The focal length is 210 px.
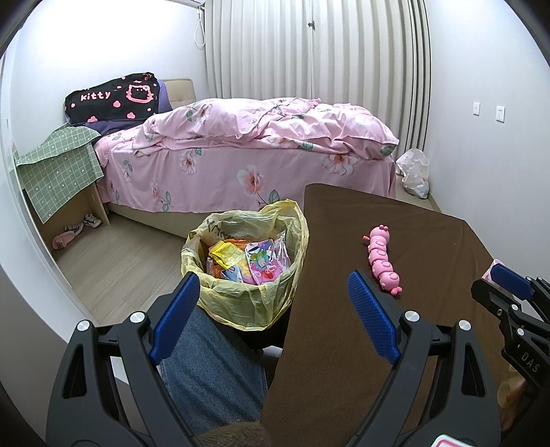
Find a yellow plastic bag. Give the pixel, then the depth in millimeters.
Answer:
[241,303], 288 millimeters

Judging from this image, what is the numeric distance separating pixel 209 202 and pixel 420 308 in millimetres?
839

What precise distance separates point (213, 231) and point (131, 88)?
1918 millimetres

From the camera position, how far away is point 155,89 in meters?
1.56

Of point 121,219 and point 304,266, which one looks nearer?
point 304,266

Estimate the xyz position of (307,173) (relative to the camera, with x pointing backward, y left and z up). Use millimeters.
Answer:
(-666, -114, 150)

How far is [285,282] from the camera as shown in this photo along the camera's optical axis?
0.30 m

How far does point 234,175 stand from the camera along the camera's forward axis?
2.533ft

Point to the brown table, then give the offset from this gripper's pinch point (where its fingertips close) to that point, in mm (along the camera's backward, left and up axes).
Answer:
[349, 367], offset (-47, -84, -126)

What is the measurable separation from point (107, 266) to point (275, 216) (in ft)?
3.79

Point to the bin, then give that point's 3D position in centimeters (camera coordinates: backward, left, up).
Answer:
[246,272], at (-36.4, 4.6, -9.3)

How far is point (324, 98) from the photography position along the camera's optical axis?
2.02m

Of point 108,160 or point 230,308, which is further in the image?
point 108,160

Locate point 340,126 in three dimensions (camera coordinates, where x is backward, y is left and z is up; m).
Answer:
(-0.592, -0.211, 0.291)

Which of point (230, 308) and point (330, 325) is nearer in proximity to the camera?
point (330, 325)

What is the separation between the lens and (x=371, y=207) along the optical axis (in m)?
0.48

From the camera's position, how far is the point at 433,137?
5.013 ft

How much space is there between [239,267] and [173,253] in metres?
0.90

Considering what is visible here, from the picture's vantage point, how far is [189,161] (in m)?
0.81

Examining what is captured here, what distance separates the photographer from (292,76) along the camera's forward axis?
2.00m
